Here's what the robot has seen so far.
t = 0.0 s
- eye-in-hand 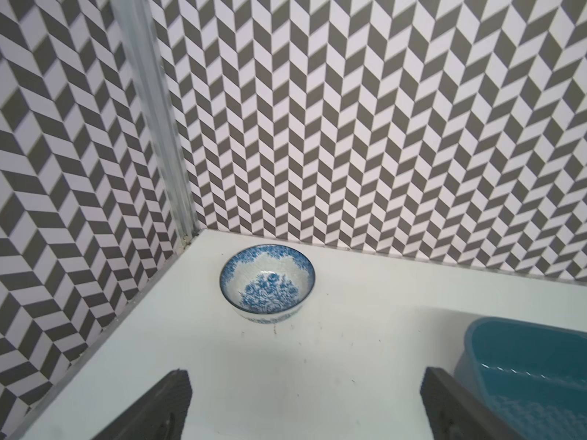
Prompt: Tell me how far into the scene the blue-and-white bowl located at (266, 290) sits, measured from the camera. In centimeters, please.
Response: around 37.0 cm

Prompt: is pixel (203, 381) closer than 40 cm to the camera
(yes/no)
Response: yes

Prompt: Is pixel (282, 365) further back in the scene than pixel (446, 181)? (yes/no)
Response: no

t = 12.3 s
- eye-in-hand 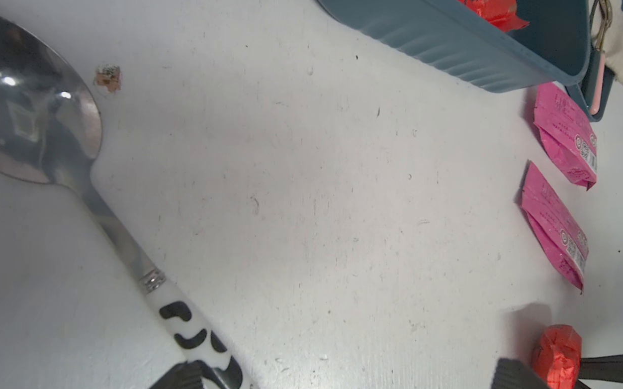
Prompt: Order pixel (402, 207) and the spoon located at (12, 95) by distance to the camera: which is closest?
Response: the spoon located at (12, 95)

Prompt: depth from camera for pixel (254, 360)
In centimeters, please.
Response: around 16.6 cm

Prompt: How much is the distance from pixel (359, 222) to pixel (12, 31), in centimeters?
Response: around 17.2 cm

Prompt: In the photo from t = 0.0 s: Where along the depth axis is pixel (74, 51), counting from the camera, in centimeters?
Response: around 27.7 cm

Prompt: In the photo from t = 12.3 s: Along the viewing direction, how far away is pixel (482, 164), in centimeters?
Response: around 28.9 cm

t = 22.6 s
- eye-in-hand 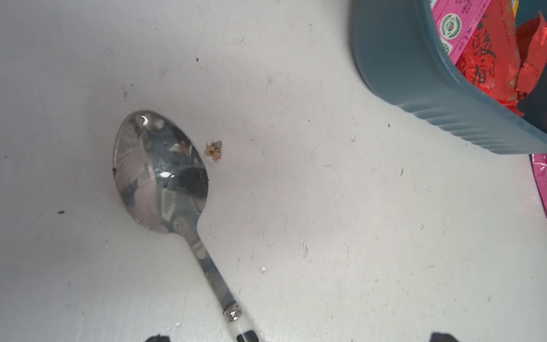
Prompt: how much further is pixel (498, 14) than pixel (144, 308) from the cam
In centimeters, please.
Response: around 8.6 cm

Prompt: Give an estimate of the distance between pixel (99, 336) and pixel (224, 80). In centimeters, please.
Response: around 12.5 cm

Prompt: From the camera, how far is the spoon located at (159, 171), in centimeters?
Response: around 11.6 cm

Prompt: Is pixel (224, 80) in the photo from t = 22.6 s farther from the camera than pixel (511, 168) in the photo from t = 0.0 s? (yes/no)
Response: no

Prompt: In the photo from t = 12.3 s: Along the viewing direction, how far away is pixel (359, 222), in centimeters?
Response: around 20.6 cm

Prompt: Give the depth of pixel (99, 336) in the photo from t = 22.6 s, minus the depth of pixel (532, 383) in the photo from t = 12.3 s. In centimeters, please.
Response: 4.7 cm

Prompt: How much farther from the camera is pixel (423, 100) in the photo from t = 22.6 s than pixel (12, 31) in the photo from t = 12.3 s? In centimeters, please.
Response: 8.8 cm

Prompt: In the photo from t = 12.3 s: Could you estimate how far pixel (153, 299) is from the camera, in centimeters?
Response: around 13.6 cm

